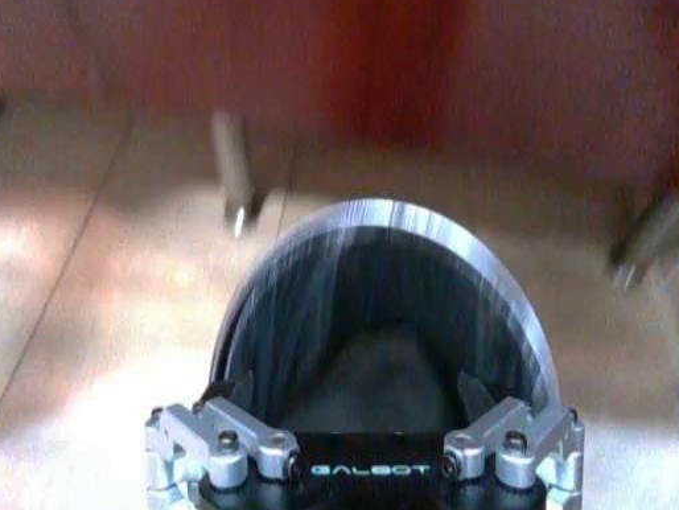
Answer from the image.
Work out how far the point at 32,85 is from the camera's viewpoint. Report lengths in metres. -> Around 0.495 metres.
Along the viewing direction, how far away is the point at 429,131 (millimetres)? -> Close to 478 millimetres.
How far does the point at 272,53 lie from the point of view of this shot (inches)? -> The point at 272,53 sits about 17.2 inches away.
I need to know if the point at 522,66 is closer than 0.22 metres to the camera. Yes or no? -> no
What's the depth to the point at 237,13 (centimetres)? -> The point at 237,13 sits about 41.6 centimetres away.
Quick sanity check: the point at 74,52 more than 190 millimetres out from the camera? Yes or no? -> yes
